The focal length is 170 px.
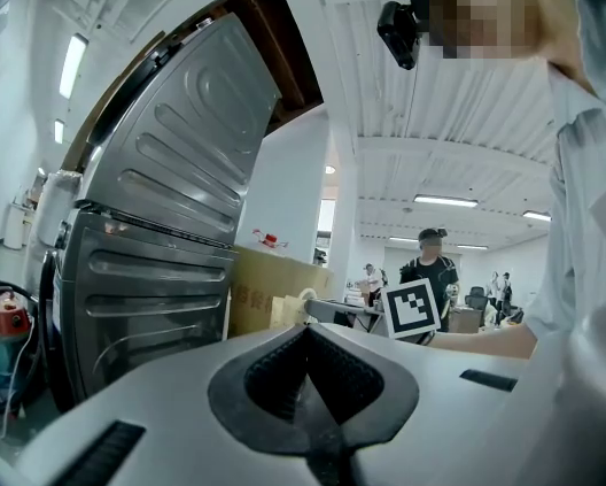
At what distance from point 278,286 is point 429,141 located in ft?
8.292

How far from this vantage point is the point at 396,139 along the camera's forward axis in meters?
1.914

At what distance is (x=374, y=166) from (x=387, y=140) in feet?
2.229

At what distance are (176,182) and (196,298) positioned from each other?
0.348m

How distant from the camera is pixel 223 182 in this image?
0.536 m

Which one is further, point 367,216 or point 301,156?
point 367,216

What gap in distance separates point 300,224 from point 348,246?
97.8 centimetres

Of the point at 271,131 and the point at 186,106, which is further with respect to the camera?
the point at 271,131

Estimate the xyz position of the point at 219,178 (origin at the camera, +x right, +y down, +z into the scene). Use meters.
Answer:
(-0.273, -0.211, 0.517)

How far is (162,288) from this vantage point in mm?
373

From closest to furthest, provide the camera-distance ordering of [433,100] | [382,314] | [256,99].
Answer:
[382,314], [256,99], [433,100]

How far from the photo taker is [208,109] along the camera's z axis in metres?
0.409

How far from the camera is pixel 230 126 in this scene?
1.665 feet

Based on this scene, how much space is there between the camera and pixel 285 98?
141.7 cm

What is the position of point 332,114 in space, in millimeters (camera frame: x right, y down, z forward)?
(299, -1327, 1528)

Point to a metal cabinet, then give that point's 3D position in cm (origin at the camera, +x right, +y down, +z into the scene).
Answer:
(153, 285), at (-37.2, 10.7, 34.8)

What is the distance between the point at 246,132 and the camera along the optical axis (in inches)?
23.06

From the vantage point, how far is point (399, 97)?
1.319 m
